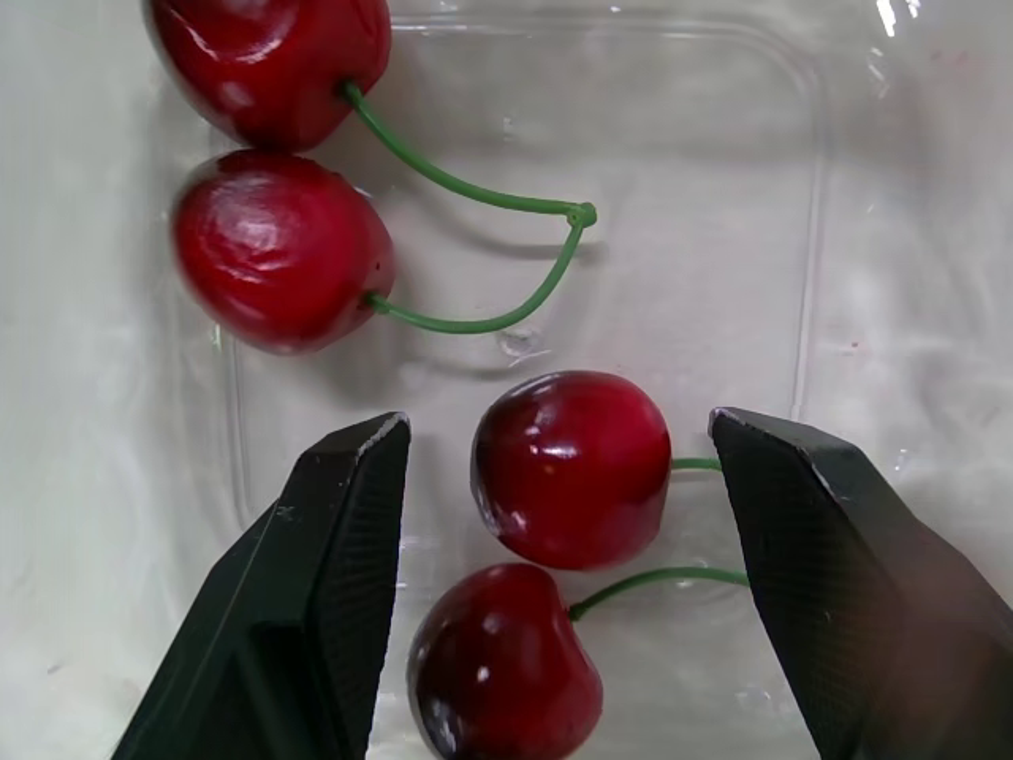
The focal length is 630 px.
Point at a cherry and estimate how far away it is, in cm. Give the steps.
Location: (282, 249)
Opposite edges: (200, 169), (356, 326)
Size in pixels = sqrt((356 - 200)^2 + (326 - 169)^2) = 221 px
Actual size: about 3.1 cm
Depth = focal length * actual size / size in pixels = 630 * 3.1 / 221 = 8.8 cm
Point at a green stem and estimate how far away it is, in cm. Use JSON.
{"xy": [716, 466], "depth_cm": 11.0}
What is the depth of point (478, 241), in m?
0.105
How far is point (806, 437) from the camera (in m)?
0.087
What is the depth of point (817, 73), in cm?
10.1
